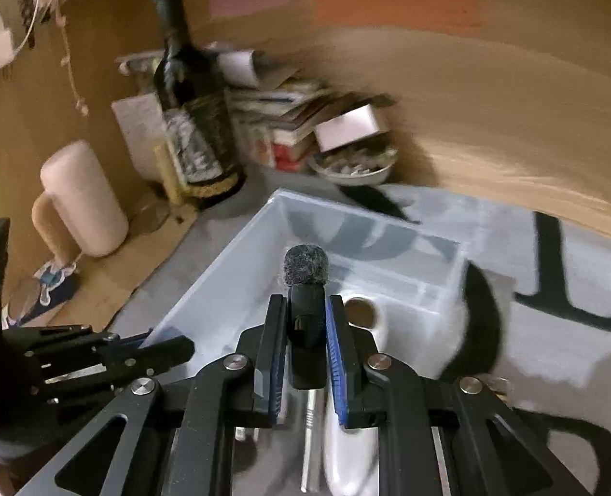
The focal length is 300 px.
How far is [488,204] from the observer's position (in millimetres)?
320

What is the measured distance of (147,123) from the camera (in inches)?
14.00

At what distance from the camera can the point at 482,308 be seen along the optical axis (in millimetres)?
233

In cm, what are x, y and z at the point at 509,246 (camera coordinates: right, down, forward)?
(22.5, 0.2, 27.2)

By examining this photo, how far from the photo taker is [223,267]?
0.695ft

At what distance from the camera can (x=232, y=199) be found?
1.100 feet

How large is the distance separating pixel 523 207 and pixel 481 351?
0.217m

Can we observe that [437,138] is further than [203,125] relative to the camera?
Yes

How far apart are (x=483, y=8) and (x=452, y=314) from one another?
327mm

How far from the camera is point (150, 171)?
1.364ft

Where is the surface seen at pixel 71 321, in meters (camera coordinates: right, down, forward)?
(-0.289, 0.095, 0.276)

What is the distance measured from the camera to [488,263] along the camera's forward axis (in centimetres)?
26.4

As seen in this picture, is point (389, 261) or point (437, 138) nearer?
point (389, 261)

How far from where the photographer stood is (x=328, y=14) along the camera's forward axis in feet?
0.956

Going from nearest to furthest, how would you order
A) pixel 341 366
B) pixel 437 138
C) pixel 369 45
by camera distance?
pixel 341 366, pixel 369 45, pixel 437 138

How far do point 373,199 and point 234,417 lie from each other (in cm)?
30.6

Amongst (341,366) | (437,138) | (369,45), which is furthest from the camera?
(437,138)

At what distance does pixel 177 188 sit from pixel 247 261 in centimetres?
23.2

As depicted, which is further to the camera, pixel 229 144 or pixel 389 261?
pixel 229 144

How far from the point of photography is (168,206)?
0.416 metres

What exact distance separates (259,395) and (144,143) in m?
0.430

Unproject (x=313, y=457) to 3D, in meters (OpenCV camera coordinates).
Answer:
(0.006, 0.136, 0.158)

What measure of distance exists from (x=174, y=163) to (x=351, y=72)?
0.269 meters
